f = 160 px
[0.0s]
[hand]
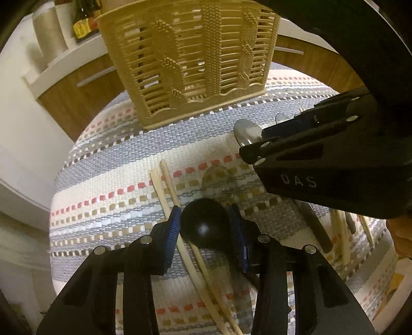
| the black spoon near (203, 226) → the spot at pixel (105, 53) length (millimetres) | 372 |
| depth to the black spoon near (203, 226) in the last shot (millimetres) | 112 |
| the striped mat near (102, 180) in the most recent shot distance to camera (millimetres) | 156 |
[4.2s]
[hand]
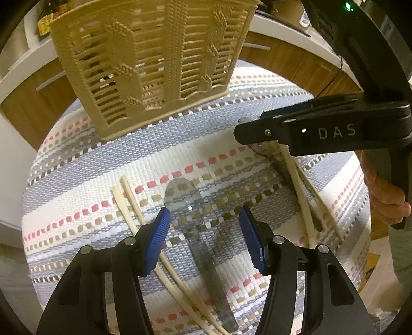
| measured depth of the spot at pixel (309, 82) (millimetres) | 551 |
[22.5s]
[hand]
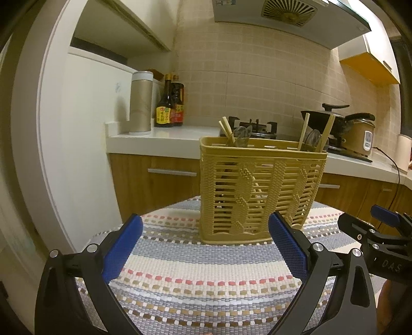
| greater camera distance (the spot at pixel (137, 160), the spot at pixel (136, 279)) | spot at pixel (137, 160) |
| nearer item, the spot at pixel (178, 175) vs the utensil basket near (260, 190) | utensil basket near (260, 190) |
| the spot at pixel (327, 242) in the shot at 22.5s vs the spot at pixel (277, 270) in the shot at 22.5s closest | spot at pixel (277, 270) in the shot at 22.5s |
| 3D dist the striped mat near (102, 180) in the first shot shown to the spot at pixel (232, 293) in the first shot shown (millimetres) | 177 |
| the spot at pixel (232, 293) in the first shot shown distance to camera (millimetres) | 103 |
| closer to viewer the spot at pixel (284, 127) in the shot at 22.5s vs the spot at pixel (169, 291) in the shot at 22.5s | spot at pixel (169, 291) in the shot at 22.5s |
